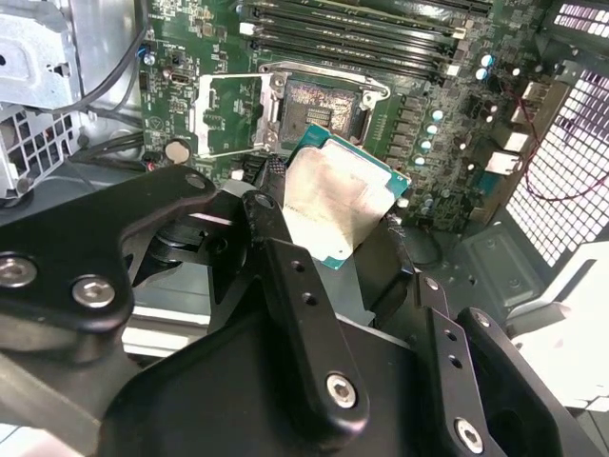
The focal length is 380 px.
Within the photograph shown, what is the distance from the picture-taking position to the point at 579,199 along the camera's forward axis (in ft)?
0.77

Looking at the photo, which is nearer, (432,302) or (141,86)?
(432,302)

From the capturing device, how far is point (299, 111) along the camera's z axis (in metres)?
0.30

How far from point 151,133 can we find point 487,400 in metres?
0.31

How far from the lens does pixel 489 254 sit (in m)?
0.29

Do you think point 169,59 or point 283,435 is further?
point 169,59

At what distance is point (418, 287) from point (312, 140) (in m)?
0.07

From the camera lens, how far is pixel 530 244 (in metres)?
0.28

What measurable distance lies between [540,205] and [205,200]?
0.852 ft

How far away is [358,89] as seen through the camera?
29.1 centimetres

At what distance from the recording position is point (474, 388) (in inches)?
3.08

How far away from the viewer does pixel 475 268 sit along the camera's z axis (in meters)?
0.29

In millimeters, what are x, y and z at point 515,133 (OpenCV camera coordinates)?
(160, -70, 282)

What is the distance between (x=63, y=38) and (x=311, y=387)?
0.23 m

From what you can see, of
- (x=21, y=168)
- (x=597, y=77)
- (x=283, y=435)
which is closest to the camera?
(x=283, y=435)

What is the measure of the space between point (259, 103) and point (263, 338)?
0.26 meters

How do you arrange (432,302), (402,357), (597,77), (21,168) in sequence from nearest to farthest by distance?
(402,357) → (432,302) → (597,77) → (21,168)

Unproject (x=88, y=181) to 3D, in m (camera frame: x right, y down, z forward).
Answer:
(-0.185, -0.039, 0.323)

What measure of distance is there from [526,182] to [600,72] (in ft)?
0.27

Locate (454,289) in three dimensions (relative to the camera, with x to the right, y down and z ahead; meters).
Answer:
(0.122, 0.051, 0.304)

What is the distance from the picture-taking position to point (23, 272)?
60 mm

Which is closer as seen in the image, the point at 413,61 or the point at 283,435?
the point at 283,435

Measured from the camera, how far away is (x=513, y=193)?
304mm
